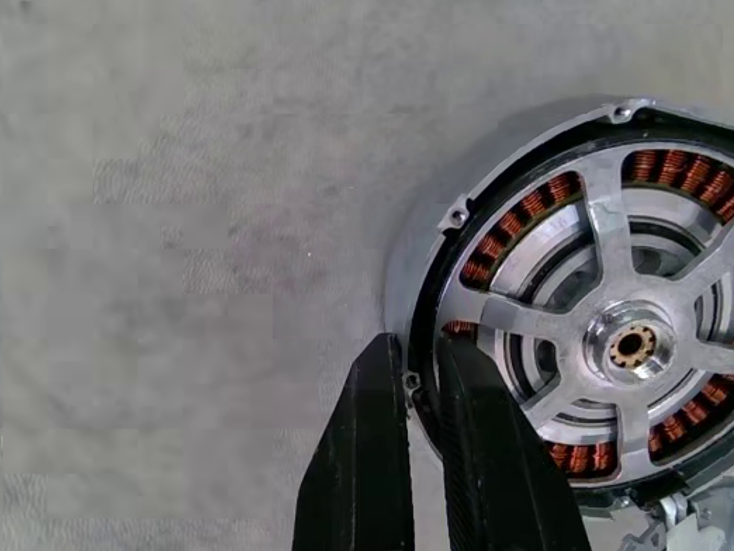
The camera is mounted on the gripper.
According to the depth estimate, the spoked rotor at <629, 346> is 106 mm from the camera.
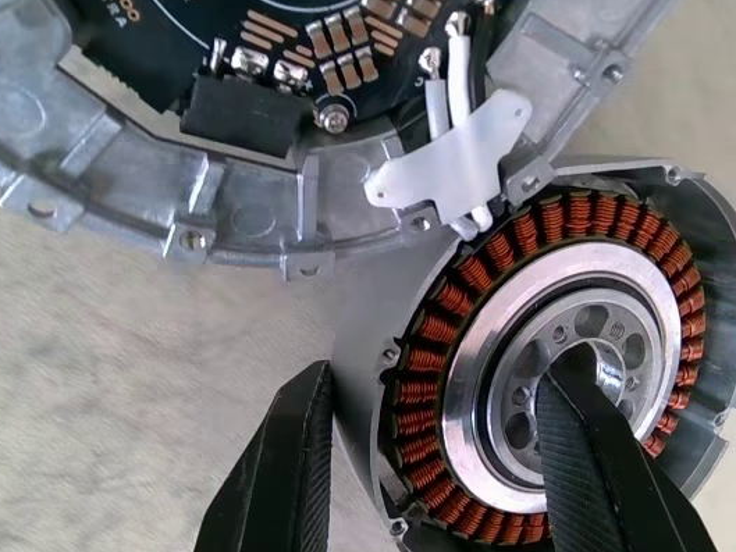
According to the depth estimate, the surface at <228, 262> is 73 mm from the camera.
